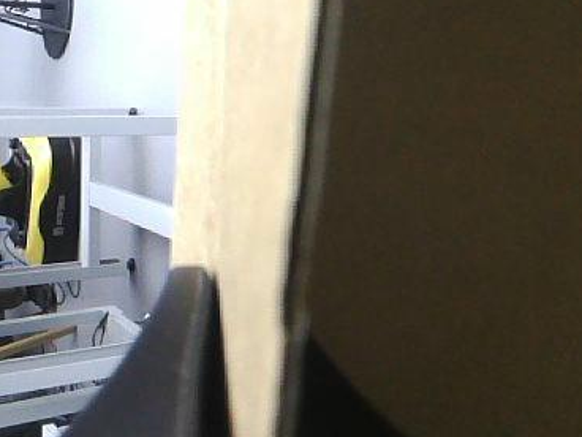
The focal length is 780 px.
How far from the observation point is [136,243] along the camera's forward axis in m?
2.656

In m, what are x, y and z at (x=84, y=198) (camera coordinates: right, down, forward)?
(-0.740, -0.067, 2.771)

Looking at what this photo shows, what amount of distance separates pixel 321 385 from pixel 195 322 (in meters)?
0.020

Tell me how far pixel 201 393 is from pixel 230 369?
12mm

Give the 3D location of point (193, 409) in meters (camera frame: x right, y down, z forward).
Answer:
(-0.010, 0.019, 0.082)

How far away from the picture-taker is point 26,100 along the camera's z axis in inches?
143.18

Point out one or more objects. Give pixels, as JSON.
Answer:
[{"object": "box", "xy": [241, 16]}]

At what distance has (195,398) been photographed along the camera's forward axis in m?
0.084

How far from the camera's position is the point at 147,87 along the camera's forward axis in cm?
253.2

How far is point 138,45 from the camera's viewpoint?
102.11 inches

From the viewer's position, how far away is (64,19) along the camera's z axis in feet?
10.544

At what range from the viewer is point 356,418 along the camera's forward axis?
8.0 cm

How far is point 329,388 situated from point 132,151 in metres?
2.640

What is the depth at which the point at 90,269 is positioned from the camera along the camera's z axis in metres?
2.690
